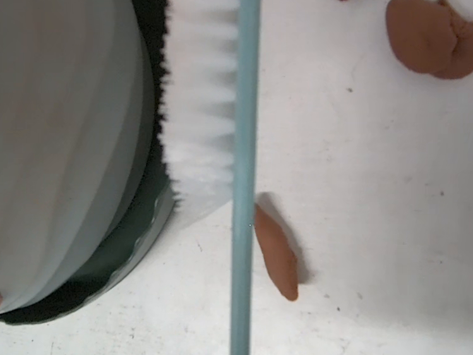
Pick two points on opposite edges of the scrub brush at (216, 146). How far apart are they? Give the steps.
Real span ≈ 2.0 cm
Opposite edges: (162, 145), (255, 147)
Span in pixels = √((255 − 162)² + (147 − 145)²) = 93 px
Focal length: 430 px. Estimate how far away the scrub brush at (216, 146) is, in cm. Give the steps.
Depth = focal length × real span ÷ span in pixels = 430 × 2.0 ÷ 93 = 9.2 cm
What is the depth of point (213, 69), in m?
0.090
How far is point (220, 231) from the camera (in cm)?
19.8
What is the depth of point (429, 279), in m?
0.160
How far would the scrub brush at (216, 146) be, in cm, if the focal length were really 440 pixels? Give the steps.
Depth = focal length × real span ÷ span in pixels = 440 × 2.0 ÷ 93 = 9.5 cm
